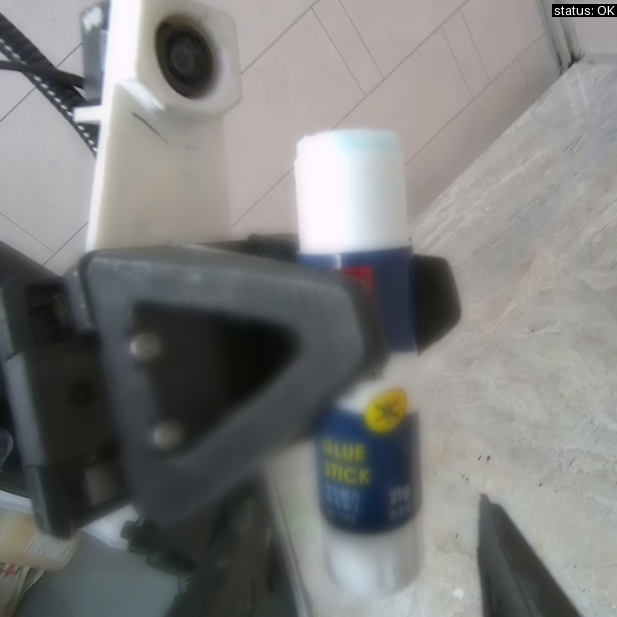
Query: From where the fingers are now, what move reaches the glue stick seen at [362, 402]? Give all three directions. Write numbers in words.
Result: Left zero centimetres, up three centimetres, forward one centimetre.
